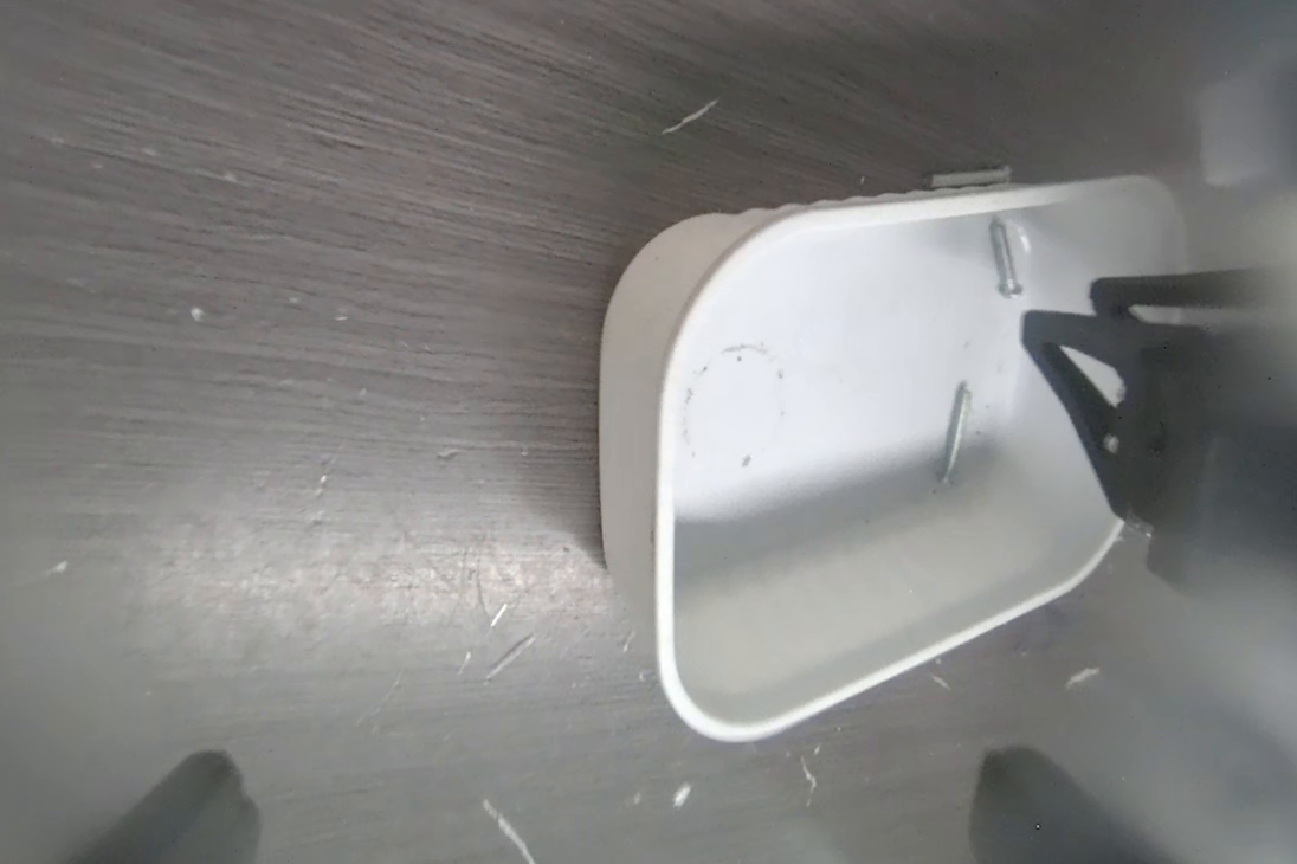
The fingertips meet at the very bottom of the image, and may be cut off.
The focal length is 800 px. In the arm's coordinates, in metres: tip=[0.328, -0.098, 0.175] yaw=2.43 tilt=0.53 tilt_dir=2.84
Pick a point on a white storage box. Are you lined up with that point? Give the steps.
White storage box: pixel (802, 327)
Spot straight below the gripper: (328, 417)
Error right in the image ~ 0.175 m
Error up in the image ~ 0.007 m
Image right, in the arm's axes = (cos(yaw), sin(yaw)) = (cos(2.43), sin(2.43)) = (-0.757, 0.653)
Image up, in the arm's axes = (-sin(yaw), cos(yaw)) = (-0.653, -0.757)
Move = error right * image right + error up * image up = 0.175 * (-0.757, 0.653) + 0.007 * (-0.653, -0.757) = (-0.137, 0.109) m
Target = tip + move = (0.328, -0.098) + (-0.137, 0.109) = (0.191, 0.011) m
Length of the move = sqrt((-0.137)**2 + 0.109**2) = 0.175 m
Lined up (within 0.02 m)? 0.175 >= 0.02, so no
